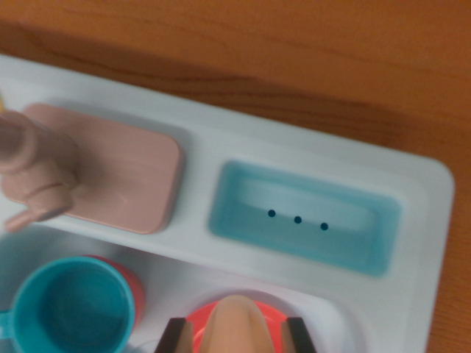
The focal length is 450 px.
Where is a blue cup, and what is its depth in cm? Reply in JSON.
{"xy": [69, 309], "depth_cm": 26.5}
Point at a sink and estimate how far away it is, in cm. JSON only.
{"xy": [413, 220], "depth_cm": 22.5}
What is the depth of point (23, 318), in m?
0.23
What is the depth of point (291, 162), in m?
0.23
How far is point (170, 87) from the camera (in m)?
0.34
